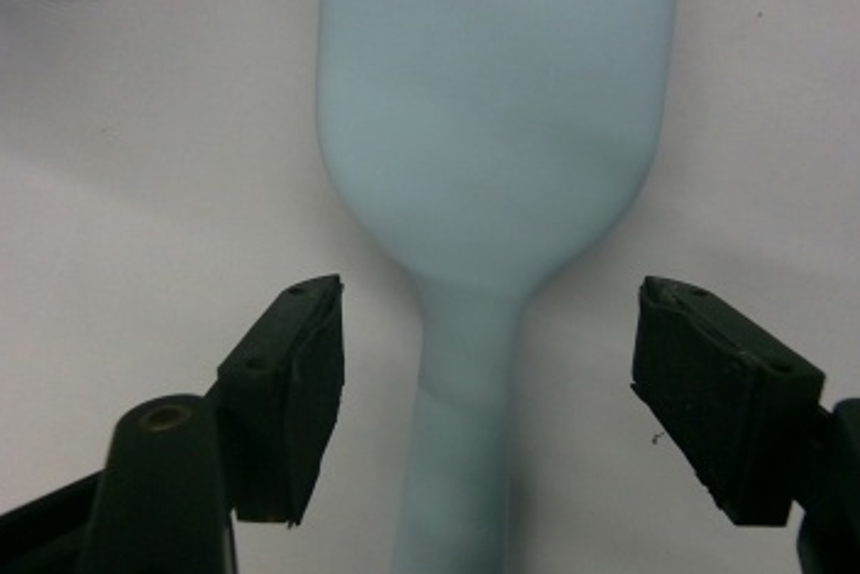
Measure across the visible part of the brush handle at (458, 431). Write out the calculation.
Real span ≈ 1.9 cm
Edges: (414, 429), (507, 435)
Apparent span = √((507 - 414)² + (435 - 429)²) = 93 px
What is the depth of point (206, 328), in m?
0.140
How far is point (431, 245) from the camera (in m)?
0.104
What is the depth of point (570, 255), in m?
0.104
